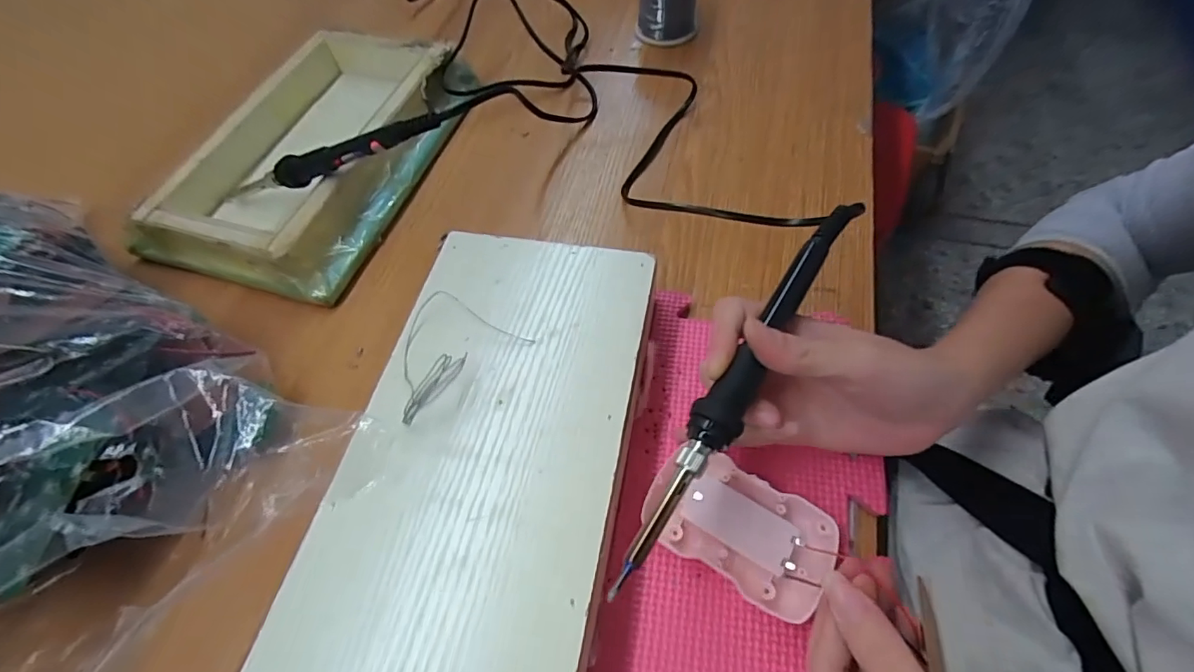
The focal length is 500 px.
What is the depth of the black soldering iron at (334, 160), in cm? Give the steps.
Edge pixels: (233, 190), (437, 127)
Real size across the line of sight ≈ 15.3 cm
Size in the image = √((437 − 233)² + (190 − 127)²) = 214 px
Distance from the camera = focal length × real size ÷ size in the image = 500 × 15.3 ÷ 214 = 35.7 cm
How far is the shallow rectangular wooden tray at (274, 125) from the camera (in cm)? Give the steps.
Edge pixels: (129, 249), (446, 44)
Real size across the line of sight ≈ 31.3 cm
Size in the image = √((446 − 129)² + (249 − 44)²) = 378 px
Distance from the camera = focal length × real size ÷ size in the image = 500 × 31.3 ÷ 378 = 41.4 cm
